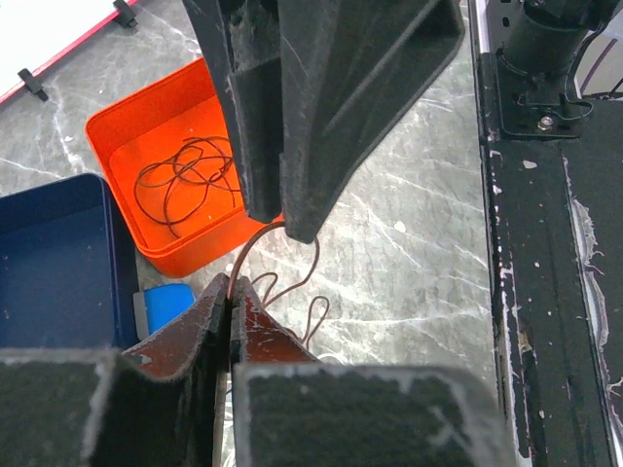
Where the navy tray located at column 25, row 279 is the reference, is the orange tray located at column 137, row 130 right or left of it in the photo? right
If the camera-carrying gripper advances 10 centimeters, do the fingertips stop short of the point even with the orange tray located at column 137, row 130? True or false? true
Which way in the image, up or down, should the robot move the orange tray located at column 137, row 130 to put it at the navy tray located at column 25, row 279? down
